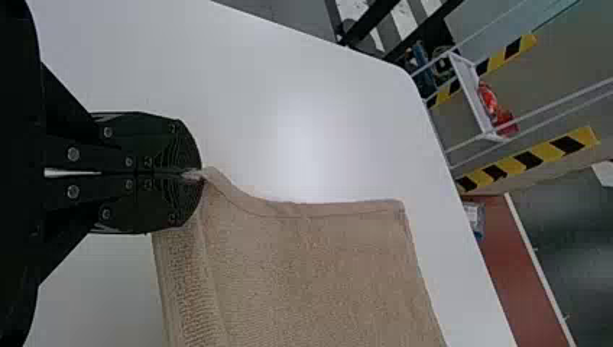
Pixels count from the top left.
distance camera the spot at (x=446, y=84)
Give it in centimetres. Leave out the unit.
213.2

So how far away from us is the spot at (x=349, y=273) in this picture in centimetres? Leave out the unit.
31.3

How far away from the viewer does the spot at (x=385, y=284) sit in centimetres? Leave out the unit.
33.4

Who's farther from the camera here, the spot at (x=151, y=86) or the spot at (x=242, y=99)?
spot at (x=242, y=99)

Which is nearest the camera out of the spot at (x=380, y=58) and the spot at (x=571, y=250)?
spot at (x=380, y=58)

